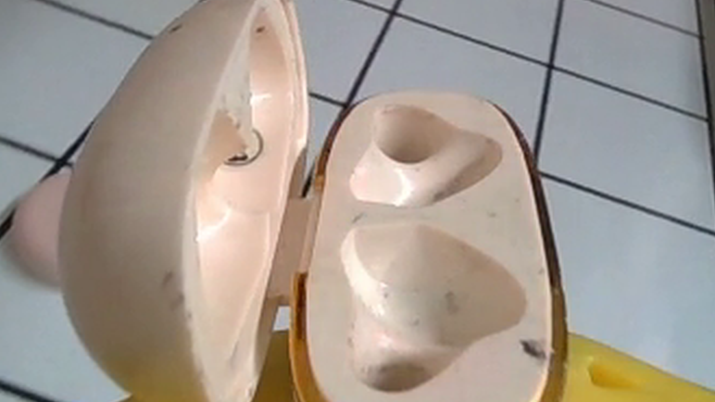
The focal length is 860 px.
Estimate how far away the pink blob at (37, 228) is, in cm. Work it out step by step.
Physical size ≈ 3.8 cm
Edge pixels: (32, 277), (42, 182)
Size in the image = √((42 − 32)² + (277 − 182)²) = 96 px
Depth = focal length × physical size / size in the image = 860 × 3.8 / 96 = 34.0 cm
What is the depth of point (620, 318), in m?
0.371
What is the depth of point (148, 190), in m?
0.061
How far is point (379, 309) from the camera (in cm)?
7.6
